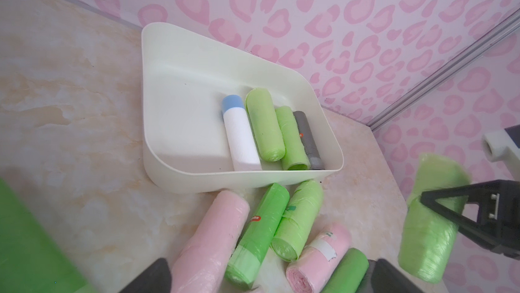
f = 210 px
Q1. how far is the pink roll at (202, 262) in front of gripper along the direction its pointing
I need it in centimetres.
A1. About 8.7 centimetres, forward only.

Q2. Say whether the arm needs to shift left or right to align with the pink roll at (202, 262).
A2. Left, that's it.

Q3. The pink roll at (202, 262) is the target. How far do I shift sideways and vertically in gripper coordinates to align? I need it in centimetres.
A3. Go 7.4 centimetres to the left and 11.3 centimetres down.

